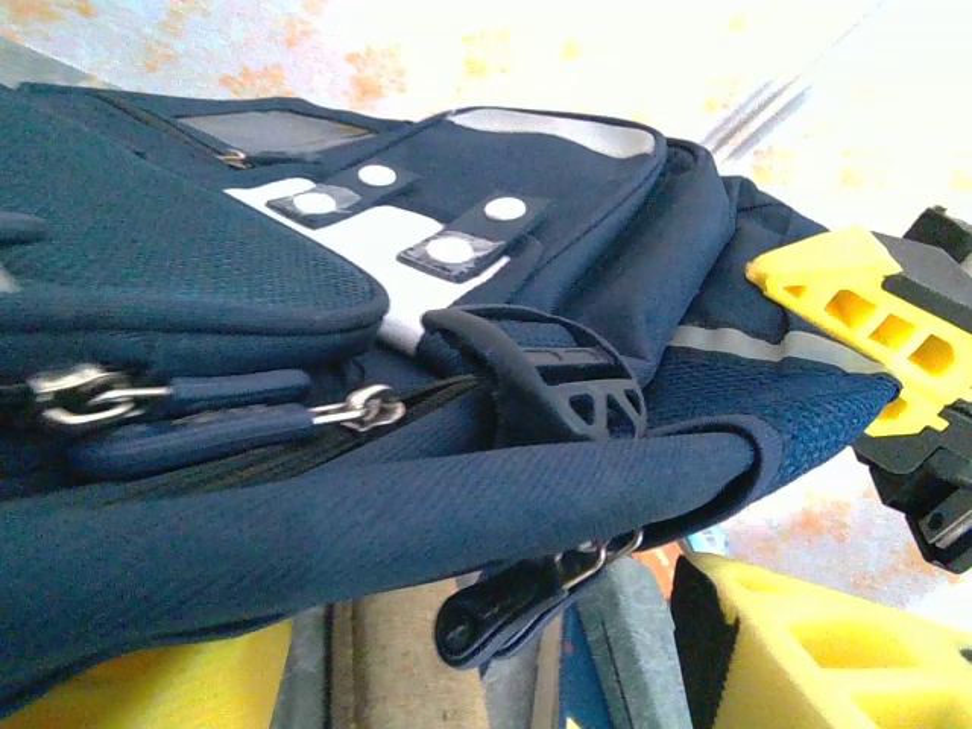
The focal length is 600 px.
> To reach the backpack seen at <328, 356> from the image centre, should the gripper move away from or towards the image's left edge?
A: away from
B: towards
B: towards
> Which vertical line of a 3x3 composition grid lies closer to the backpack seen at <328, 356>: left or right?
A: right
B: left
B: left
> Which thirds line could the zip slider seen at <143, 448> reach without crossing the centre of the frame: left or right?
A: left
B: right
A: left
